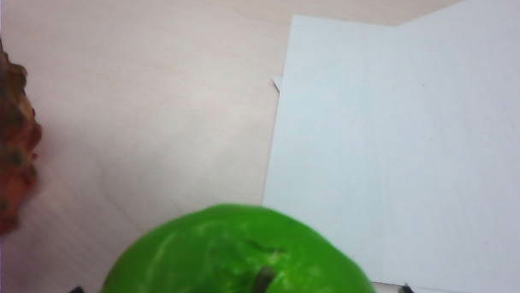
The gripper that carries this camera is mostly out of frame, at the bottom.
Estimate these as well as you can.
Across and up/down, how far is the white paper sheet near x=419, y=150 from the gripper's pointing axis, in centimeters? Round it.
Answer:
8 cm right, then 3 cm down
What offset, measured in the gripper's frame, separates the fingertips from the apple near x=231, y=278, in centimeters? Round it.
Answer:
0 cm left, then 1 cm up, then 0 cm back
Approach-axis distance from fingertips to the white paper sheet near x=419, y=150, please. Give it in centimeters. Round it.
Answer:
12 cm
